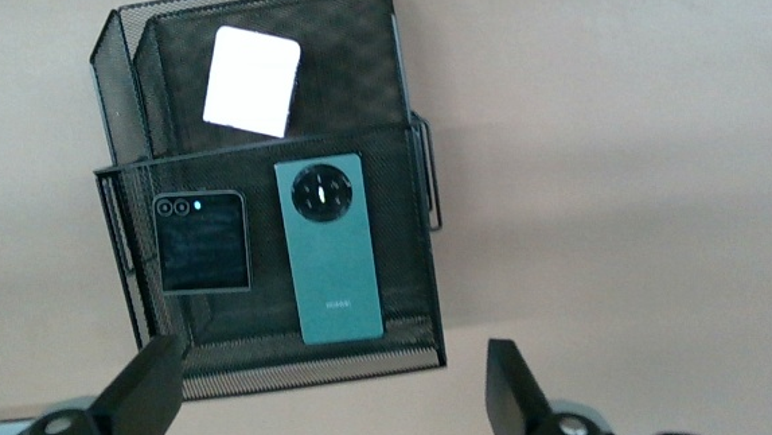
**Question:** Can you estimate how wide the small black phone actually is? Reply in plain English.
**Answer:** 71 mm or so.

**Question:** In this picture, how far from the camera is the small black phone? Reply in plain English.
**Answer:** Maybe 412 mm.

